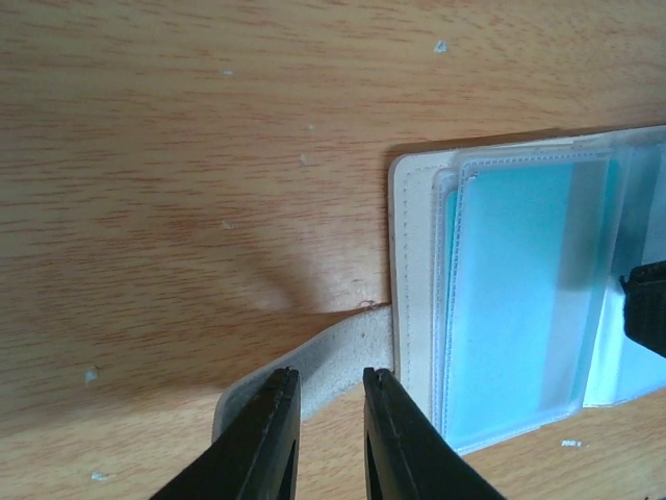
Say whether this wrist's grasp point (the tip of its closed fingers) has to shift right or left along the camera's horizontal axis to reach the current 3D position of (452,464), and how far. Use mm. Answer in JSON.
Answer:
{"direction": "right", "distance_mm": 16}

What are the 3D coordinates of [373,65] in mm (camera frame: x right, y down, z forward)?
(10, -43, 95)

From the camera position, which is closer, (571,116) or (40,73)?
(40,73)

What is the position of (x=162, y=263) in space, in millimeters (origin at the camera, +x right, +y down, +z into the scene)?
(-38, 4, 92)

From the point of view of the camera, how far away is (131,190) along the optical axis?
0.281 feet

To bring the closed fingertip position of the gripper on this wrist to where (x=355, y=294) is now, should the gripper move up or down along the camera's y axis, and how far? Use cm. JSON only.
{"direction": "up", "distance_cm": 2.1}

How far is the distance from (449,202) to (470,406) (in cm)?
6.9

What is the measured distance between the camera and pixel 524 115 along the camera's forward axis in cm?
11.3

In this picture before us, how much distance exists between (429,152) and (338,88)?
0.029 m

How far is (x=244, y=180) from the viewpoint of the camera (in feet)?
0.305

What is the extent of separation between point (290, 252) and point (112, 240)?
4.0 cm

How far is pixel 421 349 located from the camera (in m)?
0.119

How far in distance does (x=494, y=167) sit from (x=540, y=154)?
1.7 centimetres

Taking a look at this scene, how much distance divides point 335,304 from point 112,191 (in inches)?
2.36

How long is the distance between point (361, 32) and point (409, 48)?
13mm

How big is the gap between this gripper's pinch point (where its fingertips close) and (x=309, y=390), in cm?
1.8

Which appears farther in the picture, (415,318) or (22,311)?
(415,318)

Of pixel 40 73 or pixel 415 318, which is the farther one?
pixel 415 318

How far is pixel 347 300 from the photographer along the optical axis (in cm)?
11.1

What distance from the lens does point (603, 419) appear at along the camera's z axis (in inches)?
6.71

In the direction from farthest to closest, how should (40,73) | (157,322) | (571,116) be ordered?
1. (571,116)
2. (157,322)
3. (40,73)

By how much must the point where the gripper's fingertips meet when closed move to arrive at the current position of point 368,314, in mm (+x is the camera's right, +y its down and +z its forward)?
(10, -15, 18)

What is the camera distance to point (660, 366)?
0.159 m

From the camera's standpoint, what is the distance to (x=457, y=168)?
10.7 centimetres

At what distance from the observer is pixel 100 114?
80 mm

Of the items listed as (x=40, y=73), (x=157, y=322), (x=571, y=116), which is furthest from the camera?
(x=571, y=116)

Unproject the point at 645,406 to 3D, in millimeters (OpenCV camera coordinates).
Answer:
(140, 71, 178)
